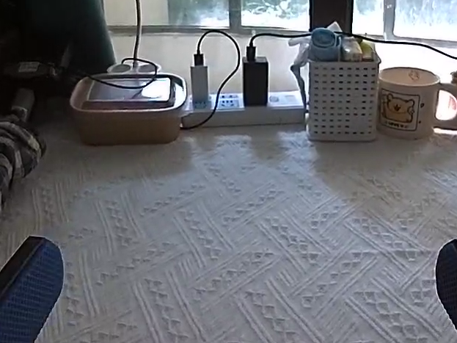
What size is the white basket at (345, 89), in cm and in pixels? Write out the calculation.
Actual size ≈ 9.6 cm
Edge pixels: (307, 99), (377, 99)
Size in the image = 377 - 307 = 70 px
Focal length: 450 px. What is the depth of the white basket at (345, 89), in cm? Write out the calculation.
Depth = focal length × actual size / size in the image = 450 × 9.6 / 70 = 61.7 cm
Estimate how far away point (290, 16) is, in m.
0.809
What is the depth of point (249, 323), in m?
0.330
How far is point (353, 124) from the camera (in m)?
0.614
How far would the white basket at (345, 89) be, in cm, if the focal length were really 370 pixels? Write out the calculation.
Depth = focal length × actual size / size in the image = 370 × 9.6 / 70 = 50.7 cm
